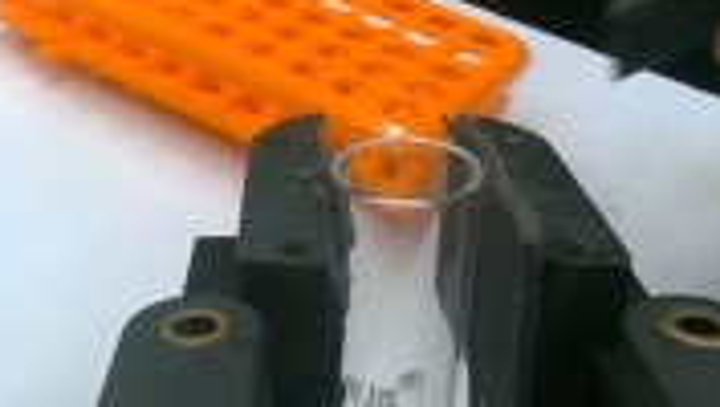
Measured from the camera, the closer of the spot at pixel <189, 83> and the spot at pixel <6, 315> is the spot at pixel <6, 315>.
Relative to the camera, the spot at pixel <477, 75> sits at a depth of 38 cm.
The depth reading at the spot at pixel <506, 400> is 9 cm.
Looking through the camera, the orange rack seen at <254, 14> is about 40 cm away.
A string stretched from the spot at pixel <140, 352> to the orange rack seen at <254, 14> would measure 34 cm.
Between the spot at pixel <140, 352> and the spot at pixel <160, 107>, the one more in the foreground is the spot at pixel <140, 352>.
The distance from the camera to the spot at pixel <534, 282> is 8 cm.
